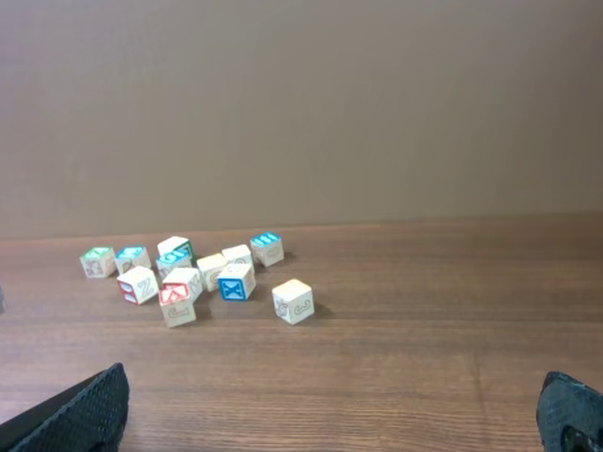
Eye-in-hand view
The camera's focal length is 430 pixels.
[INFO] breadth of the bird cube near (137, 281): 1.5 in
